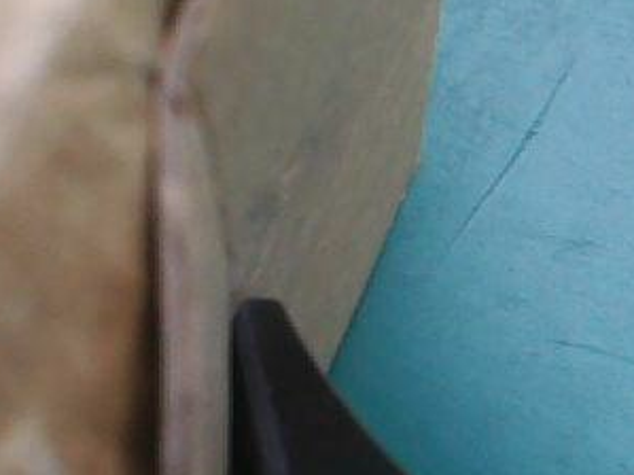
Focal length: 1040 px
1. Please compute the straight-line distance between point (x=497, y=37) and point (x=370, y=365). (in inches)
The distance is about 3.1 in.
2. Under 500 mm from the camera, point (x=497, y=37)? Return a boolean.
True
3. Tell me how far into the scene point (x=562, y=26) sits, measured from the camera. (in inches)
I'd estimate 9.4 in.
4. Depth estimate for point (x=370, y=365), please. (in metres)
Roughly 0.234 m from the viewpoint.
